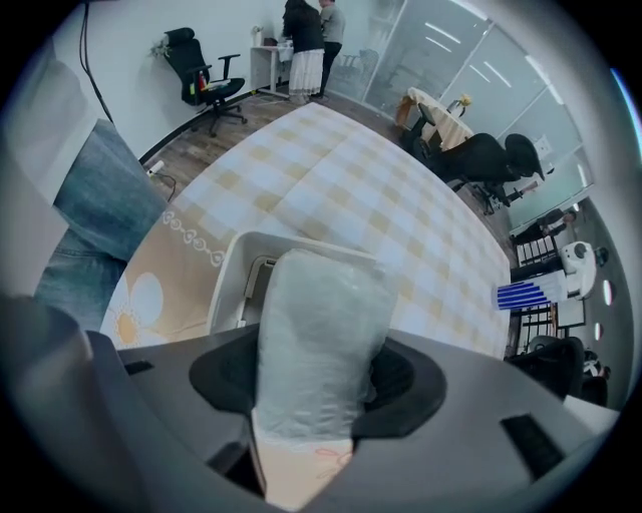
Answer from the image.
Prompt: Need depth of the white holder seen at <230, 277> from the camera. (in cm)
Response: 10.8cm

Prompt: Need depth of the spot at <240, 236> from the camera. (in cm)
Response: 10.7cm

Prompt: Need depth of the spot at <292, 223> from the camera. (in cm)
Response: 18.8cm

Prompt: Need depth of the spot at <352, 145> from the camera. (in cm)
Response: 26.3cm

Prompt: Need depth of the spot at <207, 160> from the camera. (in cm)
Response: 108.9cm

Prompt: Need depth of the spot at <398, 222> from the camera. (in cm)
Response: 22.4cm

